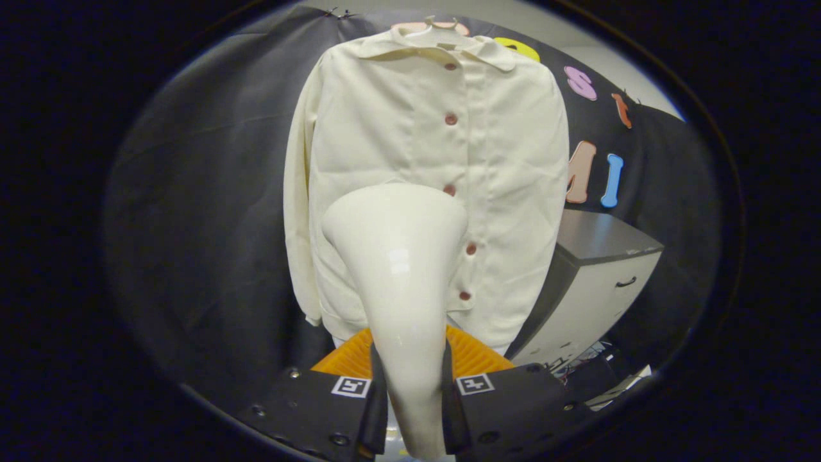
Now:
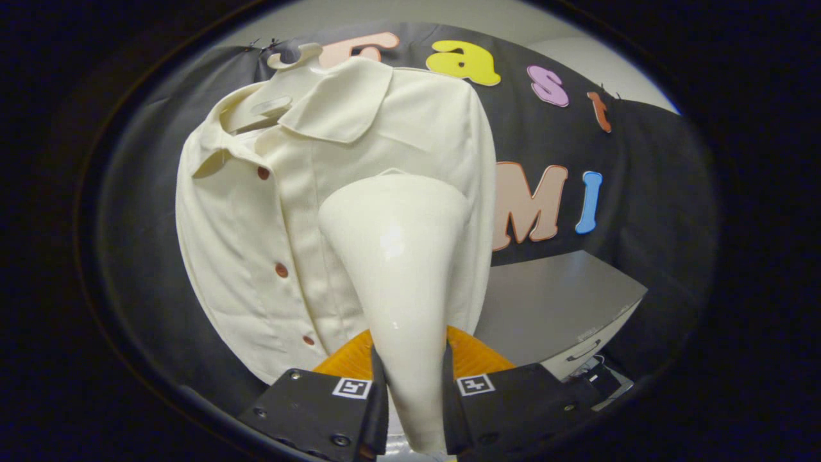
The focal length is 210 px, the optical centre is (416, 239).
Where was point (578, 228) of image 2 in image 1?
[603, 201]
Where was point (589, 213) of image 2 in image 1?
[612, 190]
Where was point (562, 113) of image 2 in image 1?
[592, 105]
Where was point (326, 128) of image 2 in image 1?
[492, 60]
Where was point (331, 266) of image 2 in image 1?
[493, 125]
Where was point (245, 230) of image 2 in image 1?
[423, 92]
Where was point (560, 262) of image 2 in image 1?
[592, 216]
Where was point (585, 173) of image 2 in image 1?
[609, 155]
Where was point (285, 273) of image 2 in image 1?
[455, 123]
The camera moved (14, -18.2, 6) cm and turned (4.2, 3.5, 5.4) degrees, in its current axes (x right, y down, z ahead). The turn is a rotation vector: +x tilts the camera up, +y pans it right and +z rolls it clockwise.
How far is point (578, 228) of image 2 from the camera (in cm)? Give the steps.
In image 1: (603, 201)
Lens distortion: too large to triangulate
Estimated depth ≈ 68.1 cm
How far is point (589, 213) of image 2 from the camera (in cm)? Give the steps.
In image 1: (612, 190)
Lens distortion: too large to triangulate
Estimated depth ≈ 65.9 cm
